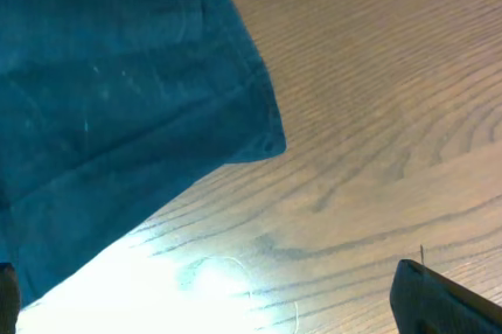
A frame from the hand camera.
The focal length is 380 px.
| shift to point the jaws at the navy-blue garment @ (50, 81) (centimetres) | left 11.4 and up 0.4 |
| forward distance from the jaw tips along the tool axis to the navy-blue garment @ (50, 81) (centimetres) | 20.5 |
